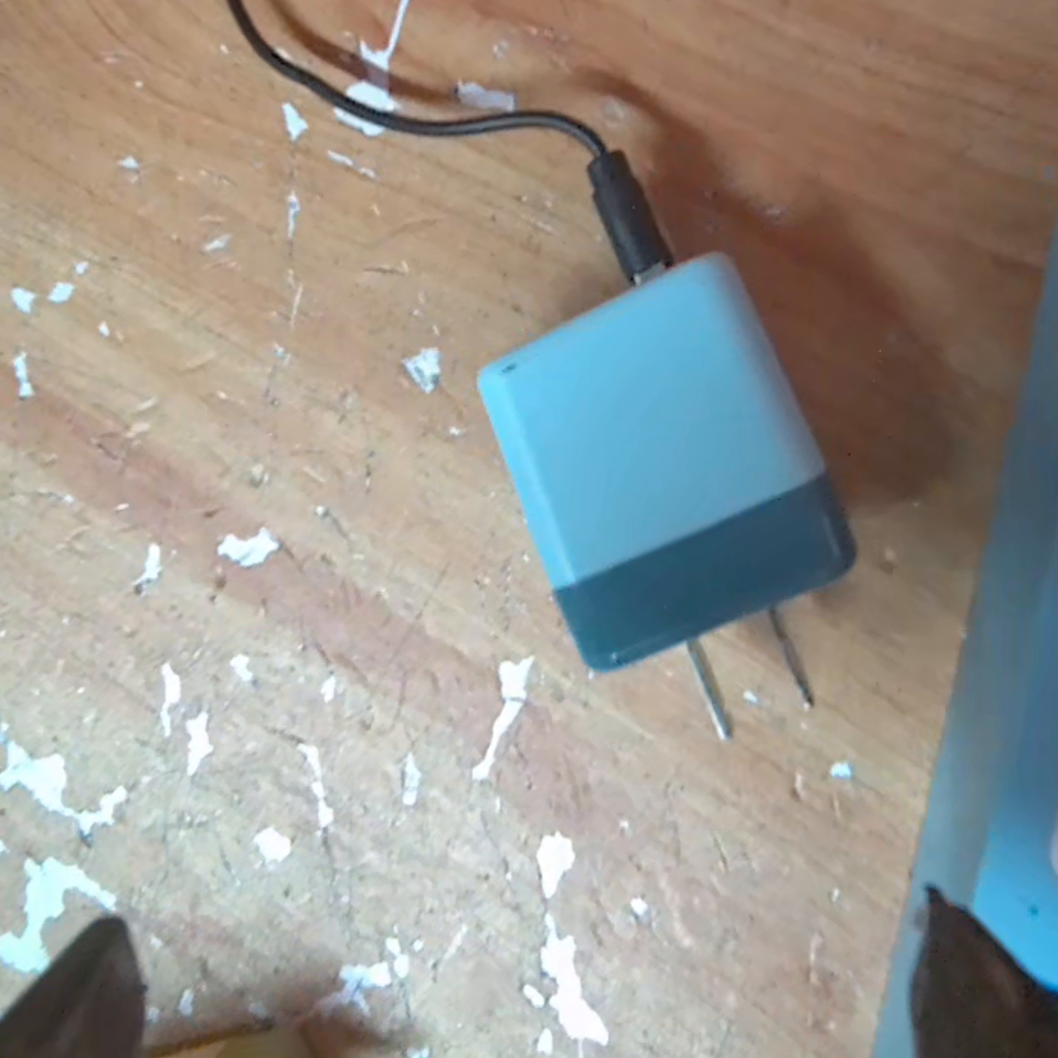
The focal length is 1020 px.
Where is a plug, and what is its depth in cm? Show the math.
Position in the image: (660, 452)
Edge pixels: (595, 308), (729, 620)
Apparent span = sqrt((729 - 595)**2 + (620 - 308)**2) = 340 px
Actual span ~ 4.3 cm
Distance from the camera = focal length * actual span / apparent span = 1020 * 4.3 / 340 = 12.9 cm
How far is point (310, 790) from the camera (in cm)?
18.1
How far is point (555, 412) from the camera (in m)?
0.139
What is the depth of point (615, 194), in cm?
15.1
